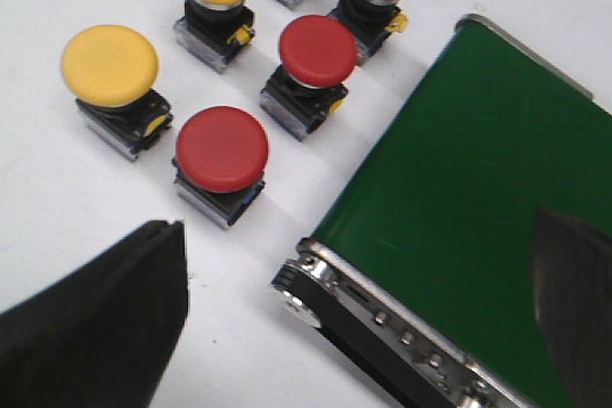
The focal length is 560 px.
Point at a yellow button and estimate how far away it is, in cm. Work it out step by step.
Pixel: (108, 62)
Opposite edges: (109, 25), (109, 106)
Apparent span = 106 - 25 = 81 px
Physical span ≈ 3.6 cm
Depth = focal length · physical span / apparent span = 560 · 3.6 / 81 = 24.9 cm
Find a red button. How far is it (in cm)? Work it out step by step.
Pixel: (222, 147)
Opposite edges: (176, 149), (267, 149)
Apparent span = 267 - 176 = 91 px
Physical span ≈ 3.7 cm
Depth = focal length · physical span / apparent span = 560 · 3.7 / 91 = 22.8 cm
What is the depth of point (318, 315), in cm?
22.4
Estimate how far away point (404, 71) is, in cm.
36.0
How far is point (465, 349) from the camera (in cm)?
23.3
